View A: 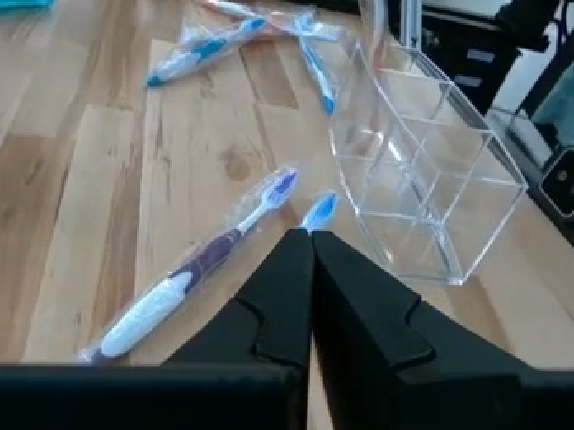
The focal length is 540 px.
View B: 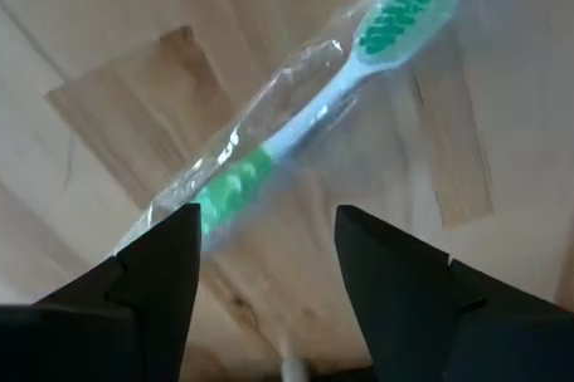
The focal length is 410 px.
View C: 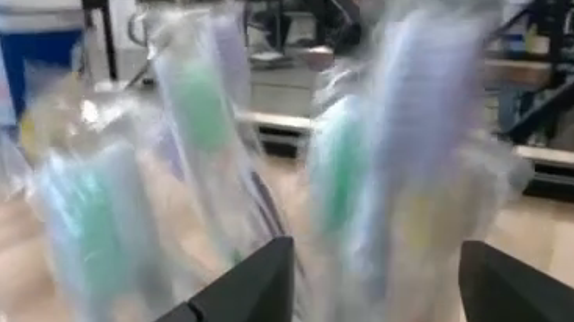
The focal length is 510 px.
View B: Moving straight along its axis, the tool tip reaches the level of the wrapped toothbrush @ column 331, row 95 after 0.8 cm.
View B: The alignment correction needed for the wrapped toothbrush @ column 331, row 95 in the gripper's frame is 1.5 cm right and 3.5 cm up.
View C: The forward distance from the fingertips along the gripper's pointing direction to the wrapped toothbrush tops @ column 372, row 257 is 1.0 cm.
